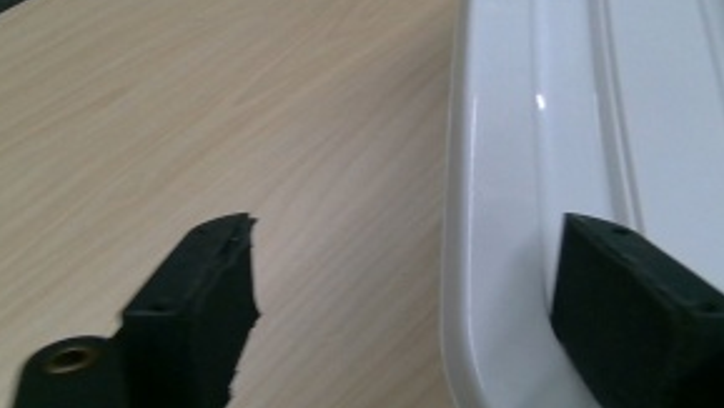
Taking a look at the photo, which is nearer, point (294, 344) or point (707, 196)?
point (707, 196)

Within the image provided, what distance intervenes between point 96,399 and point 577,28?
143mm

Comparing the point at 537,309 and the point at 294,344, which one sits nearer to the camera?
the point at 537,309

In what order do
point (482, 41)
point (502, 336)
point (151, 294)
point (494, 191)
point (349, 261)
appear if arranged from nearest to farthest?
point (151, 294) → point (502, 336) → point (494, 191) → point (482, 41) → point (349, 261)

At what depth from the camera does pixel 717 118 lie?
0.134 metres

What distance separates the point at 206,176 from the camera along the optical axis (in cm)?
28.3

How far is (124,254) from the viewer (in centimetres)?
25.9

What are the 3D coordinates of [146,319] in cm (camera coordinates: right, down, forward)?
(-2.7, 1.5, 6.8)

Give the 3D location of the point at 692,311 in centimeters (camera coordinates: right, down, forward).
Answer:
(4.0, 1.3, 6.5)

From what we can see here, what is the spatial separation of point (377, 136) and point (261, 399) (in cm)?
14.7

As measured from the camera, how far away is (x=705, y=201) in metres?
0.122

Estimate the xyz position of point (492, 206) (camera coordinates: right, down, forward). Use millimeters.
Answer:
(28, 1, 116)

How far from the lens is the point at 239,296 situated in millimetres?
89

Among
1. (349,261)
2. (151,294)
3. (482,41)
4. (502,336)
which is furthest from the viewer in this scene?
(349,261)

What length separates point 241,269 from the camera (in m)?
0.090

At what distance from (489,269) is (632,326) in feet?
0.100

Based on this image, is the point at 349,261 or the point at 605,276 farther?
the point at 349,261

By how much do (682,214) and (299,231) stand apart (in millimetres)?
181

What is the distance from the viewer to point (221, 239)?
0.298ft

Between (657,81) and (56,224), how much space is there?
26.4cm

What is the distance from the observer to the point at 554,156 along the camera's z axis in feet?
0.417

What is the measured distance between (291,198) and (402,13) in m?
0.150

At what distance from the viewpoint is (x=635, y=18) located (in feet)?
0.490
